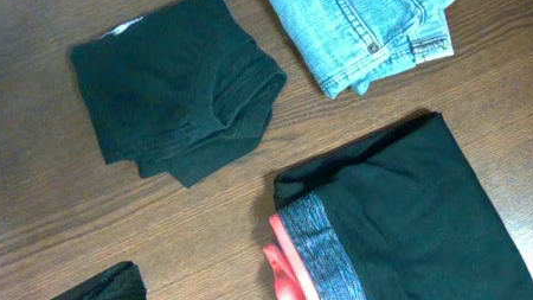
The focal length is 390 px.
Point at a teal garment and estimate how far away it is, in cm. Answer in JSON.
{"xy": [180, 80], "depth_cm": 33.6}
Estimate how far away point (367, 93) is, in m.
0.375
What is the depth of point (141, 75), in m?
0.335
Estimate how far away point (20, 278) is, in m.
0.333
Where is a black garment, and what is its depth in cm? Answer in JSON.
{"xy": [415, 219], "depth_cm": 33.5}
